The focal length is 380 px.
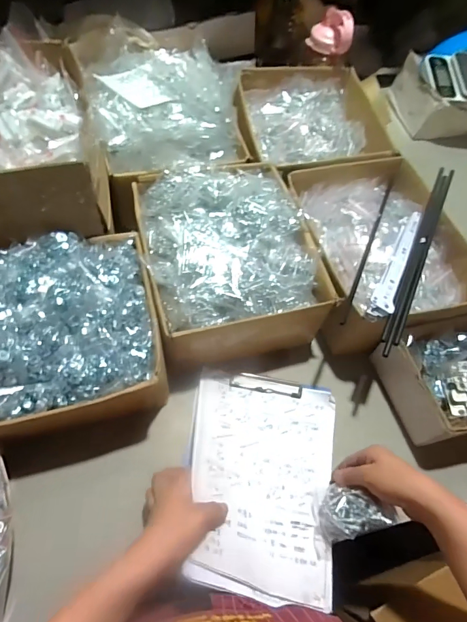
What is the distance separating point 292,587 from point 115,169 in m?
0.684

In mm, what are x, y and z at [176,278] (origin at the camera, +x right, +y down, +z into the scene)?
(-85, -46, 563)

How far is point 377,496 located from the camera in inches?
17.70

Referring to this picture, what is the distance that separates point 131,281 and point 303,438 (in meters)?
0.345

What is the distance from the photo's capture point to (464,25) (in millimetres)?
1166

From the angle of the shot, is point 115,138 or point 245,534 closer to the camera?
point 245,534

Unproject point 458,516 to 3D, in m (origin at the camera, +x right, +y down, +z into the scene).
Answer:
(0.236, 0.217, 0.396)

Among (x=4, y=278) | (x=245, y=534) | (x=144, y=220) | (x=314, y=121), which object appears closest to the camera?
(x=245, y=534)

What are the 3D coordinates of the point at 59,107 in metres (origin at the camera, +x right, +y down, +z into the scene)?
(-0.267, -0.309, 0.597)

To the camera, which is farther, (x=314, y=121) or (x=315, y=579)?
(x=314, y=121)

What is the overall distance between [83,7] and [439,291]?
96.6cm

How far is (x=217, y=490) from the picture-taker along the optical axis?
468 millimetres

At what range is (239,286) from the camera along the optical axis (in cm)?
54.3

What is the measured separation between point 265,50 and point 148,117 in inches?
17.05

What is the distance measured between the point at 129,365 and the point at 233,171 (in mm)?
379

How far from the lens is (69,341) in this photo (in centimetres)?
48.1

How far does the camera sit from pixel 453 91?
96.4 centimetres

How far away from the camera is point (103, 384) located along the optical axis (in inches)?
18.06

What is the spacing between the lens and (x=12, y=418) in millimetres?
441

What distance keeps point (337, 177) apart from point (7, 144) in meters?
0.537

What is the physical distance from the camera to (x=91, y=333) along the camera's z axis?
1.585ft

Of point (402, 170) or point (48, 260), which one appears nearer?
point (48, 260)

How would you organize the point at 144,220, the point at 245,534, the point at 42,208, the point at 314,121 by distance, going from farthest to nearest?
the point at 314,121 → the point at 144,220 → the point at 42,208 → the point at 245,534
